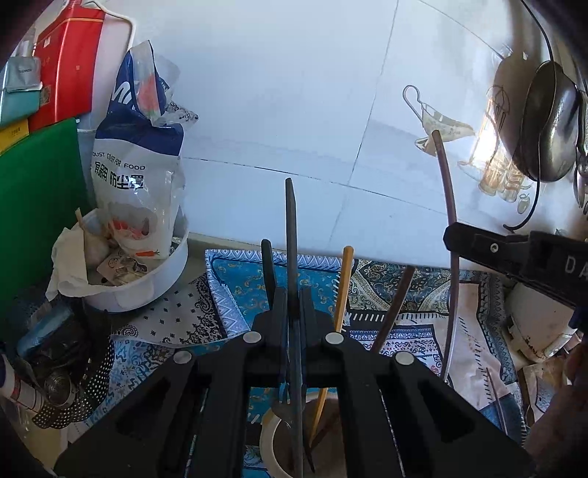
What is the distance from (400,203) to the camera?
30.1 cm

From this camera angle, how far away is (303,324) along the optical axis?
3.51 inches

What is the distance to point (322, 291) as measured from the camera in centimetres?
36.2

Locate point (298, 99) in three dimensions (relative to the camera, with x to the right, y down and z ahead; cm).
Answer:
(0.4, -15.9, 22.9)

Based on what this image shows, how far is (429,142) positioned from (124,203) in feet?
1.203

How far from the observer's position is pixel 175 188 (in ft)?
0.658

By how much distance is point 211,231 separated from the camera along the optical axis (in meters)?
0.341

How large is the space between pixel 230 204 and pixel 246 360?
27.0 centimetres

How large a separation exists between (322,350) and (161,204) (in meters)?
0.198

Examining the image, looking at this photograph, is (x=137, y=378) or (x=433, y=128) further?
(x=433, y=128)

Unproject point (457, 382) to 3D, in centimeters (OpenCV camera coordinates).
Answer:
(26.4, 23.5, 23.6)

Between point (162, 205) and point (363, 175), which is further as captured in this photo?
point (363, 175)

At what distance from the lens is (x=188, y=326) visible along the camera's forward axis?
0.252 metres

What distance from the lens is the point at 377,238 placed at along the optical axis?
1.109 feet

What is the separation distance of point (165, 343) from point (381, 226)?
33.7 cm

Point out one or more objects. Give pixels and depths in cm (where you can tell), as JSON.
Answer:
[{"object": "white cup", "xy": [270, 438]}, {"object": "wooden stick", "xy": [340, 294]}, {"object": "dark utensil handle", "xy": [291, 235], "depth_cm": 13.8}, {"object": "bag", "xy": [138, 154], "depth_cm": 15.5}, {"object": "hanging pan", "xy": [548, 121]}, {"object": "bowl", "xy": [147, 291], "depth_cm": 18.8}]

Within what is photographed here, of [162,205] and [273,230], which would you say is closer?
[162,205]

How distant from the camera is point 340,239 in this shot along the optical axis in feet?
1.122
